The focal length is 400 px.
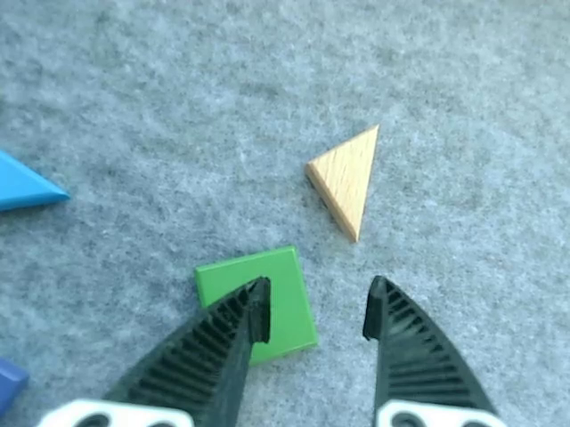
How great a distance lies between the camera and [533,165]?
180 mm

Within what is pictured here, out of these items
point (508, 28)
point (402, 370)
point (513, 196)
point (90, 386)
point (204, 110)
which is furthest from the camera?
point (508, 28)

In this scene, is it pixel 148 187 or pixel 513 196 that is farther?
pixel 513 196

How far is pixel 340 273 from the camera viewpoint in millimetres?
152

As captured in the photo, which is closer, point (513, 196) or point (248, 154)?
point (248, 154)

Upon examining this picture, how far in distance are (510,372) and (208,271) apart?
4.88 inches

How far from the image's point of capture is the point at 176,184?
14.5 centimetres

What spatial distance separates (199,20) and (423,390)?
0.153 metres

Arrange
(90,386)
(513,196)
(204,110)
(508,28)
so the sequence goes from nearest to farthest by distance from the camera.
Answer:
(90,386) → (204,110) → (513,196) → (508,28)

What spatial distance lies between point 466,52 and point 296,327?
0.484 feet

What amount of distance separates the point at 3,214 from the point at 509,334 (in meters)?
0.190

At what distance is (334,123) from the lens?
0.164 meters

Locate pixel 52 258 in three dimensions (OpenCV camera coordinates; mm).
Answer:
(-79, 15, 132)

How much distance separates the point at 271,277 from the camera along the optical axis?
0.138 m

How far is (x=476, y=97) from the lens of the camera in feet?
0.599

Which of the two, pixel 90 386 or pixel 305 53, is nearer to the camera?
pixel 90 386

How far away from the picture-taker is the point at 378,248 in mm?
157

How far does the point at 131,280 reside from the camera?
0.444 feet

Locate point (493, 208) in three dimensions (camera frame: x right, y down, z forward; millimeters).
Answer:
(84, -2, 171)

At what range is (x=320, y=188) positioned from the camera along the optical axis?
0.496 ft

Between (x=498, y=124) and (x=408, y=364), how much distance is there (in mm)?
139

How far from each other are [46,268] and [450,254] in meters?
0.147

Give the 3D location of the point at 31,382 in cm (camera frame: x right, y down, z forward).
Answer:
(-8.1, 5.2, 12.3)
